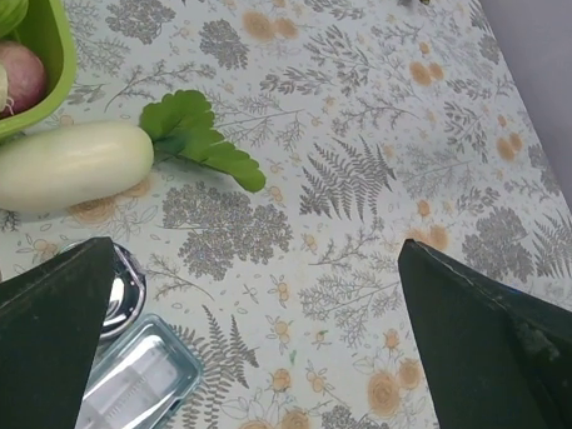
The camera sees the spot at pixel (86, 259) at a depth of 12.5cm.
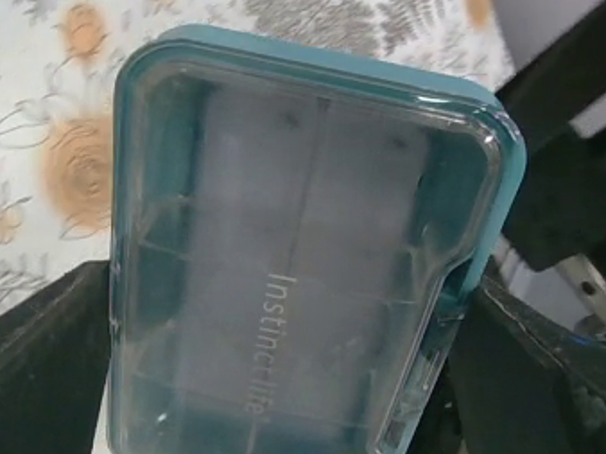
The camera sees the spot at pixel (327, 259) at a depth of 12.5cm.
